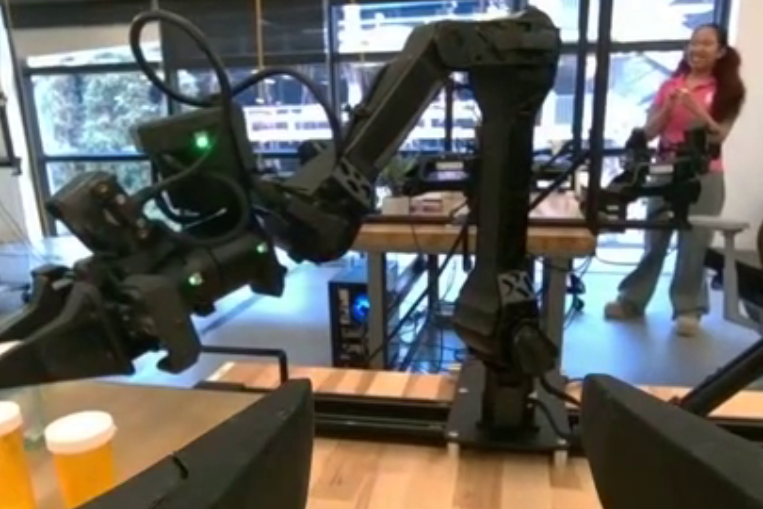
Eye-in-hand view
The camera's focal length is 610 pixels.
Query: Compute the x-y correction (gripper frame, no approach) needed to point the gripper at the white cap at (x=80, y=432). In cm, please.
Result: 14.5 cm left, then 8.9 cm down.
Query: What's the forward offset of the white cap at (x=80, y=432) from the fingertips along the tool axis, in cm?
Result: 13.0 cm.
